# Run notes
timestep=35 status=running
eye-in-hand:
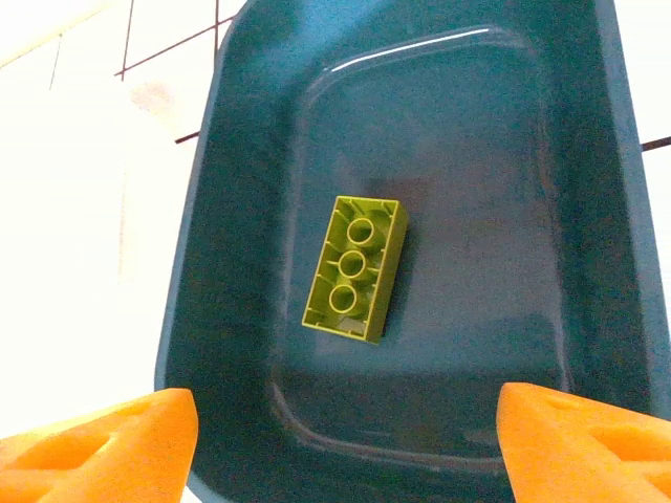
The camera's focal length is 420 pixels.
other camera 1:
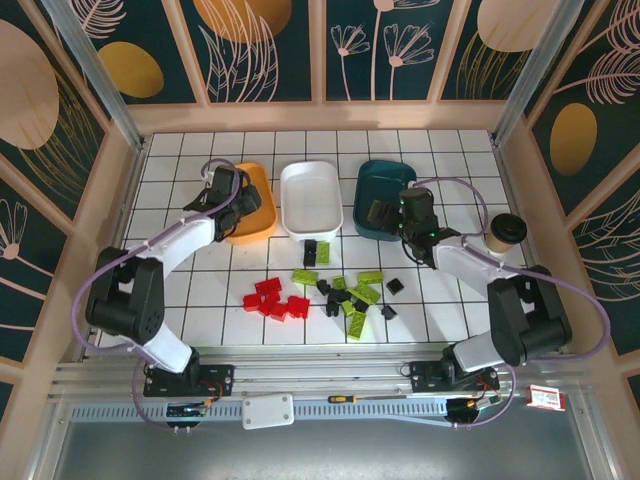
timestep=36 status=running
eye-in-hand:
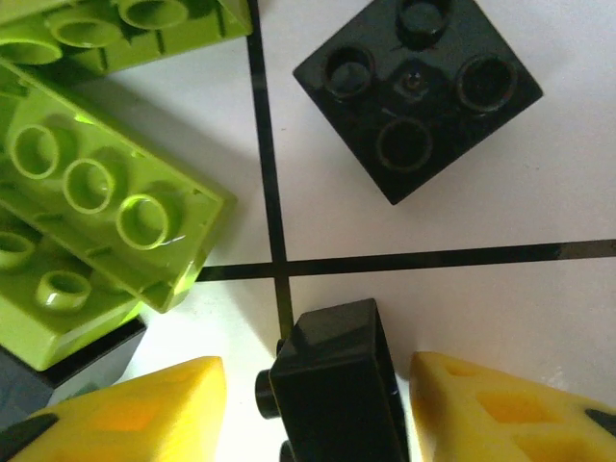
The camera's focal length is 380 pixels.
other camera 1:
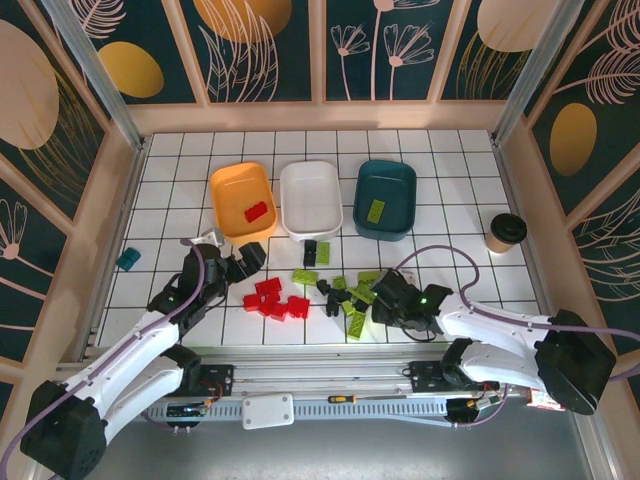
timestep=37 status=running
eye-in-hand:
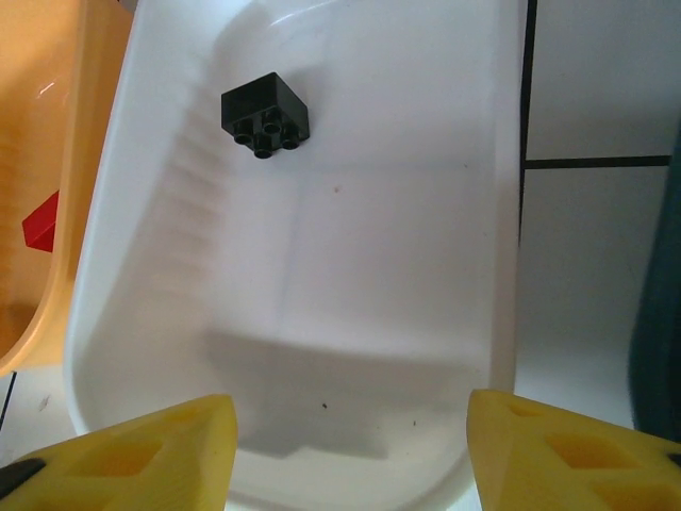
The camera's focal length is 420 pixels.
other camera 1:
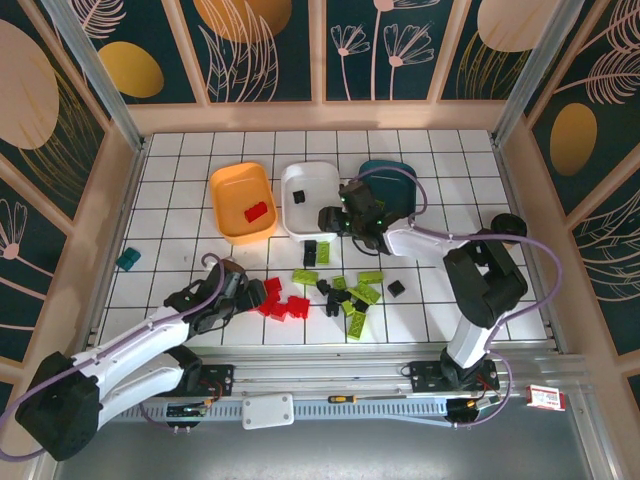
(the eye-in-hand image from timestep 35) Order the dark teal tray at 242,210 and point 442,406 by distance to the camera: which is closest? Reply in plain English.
Should be point 442,406.
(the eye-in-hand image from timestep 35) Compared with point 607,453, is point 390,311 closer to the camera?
no
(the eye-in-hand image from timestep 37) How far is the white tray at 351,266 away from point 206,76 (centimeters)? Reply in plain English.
Best guess: 12.4 cm.
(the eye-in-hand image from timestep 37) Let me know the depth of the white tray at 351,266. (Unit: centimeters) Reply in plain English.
Roughly 18.8 cm from the viewpoint.
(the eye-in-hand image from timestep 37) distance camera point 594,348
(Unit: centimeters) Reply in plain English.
The depth is 14.6 cm.
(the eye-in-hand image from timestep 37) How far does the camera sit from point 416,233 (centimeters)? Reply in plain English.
Around 17.9 cm.
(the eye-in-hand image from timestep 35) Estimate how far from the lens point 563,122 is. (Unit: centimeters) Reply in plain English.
That's 17.9 cm.
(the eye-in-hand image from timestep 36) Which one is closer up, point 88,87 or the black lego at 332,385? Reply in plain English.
The black lego at 332,385 is nearer the lens.
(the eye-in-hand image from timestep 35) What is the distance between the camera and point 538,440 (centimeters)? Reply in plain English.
Its depth is about 7.5 cm.
